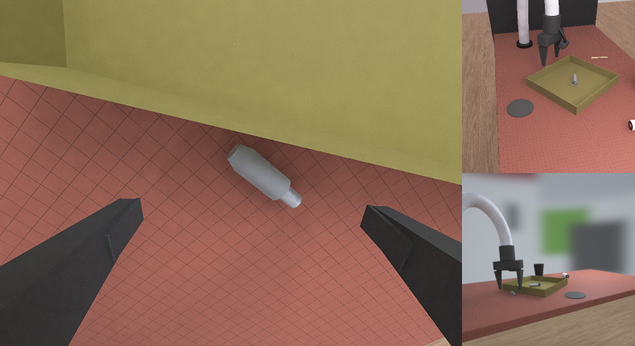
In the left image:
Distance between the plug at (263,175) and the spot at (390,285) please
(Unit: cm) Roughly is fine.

around 15 centimeters

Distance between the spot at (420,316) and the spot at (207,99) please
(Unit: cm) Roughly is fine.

around 25 centimeters

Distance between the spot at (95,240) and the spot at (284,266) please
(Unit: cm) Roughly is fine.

around 13 centimeters

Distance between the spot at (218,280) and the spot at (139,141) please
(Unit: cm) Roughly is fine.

around 11 centimeters

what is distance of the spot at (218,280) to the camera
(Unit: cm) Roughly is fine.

around 15 centimeters

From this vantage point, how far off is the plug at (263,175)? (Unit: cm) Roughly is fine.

around 10 centimeters

